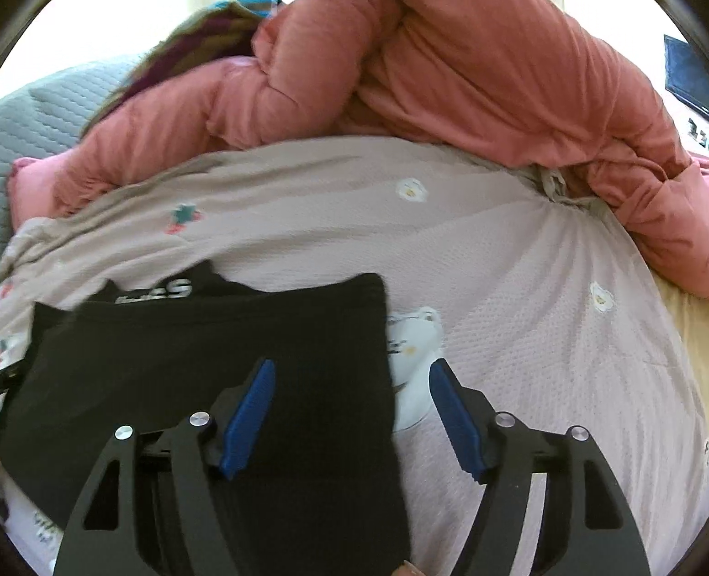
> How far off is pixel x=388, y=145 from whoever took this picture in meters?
0.352 m
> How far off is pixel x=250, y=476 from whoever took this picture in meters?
0.111 m
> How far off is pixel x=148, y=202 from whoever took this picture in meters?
0.342 m
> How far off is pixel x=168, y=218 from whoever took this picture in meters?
0.310 m
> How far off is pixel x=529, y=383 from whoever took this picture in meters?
0.148 m
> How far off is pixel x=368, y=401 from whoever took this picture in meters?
0.147 m
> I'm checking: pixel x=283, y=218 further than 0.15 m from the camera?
yep
